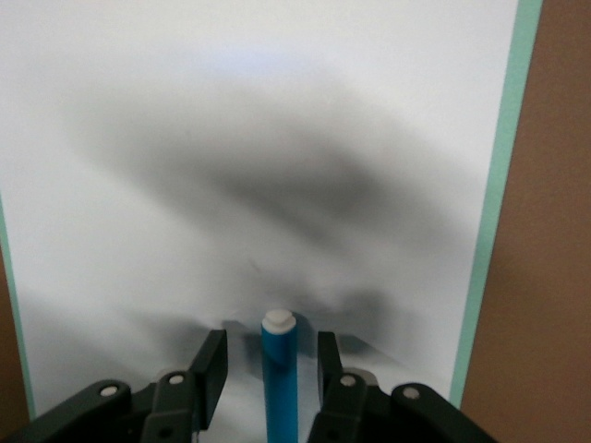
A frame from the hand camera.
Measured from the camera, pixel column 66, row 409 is 102 mm away.
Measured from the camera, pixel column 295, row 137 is 146 mm away.
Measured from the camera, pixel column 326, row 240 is 156 mm away.
